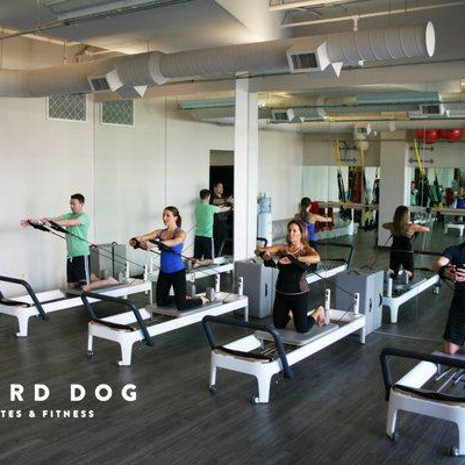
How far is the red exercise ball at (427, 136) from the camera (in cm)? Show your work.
Edge pixels: (415, 136), (439, 136)
Real span ≈ 23.1 cm
Span in the image = 439 − 415 = 24 px
Focal length ≈ 620 px
Depth = focal length × real span / span in the image = 620 × 23.1 / 24 = 596.8 cm
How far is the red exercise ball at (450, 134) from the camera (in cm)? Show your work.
Edge pixels: (439, 135), (463, 134)
Real span ≈ 22.3 cm
Span in the image = √((463 − 439)² + (135 − 134)²) = 24 px
Depth = focal length × real span / span in the image = 620 × 22.3 / 24 = 576.1 cm
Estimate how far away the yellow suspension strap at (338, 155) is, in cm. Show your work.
Edge pixels: (336, 139), (339, 167)
Real span ≈ 29.6 cm
Span in the image = √((339 − 336)² + (167 − 139)²) = 28 px
Depth = focal length × real span / span in the image = 620 × 29.6 / 28 = 655.4 cm
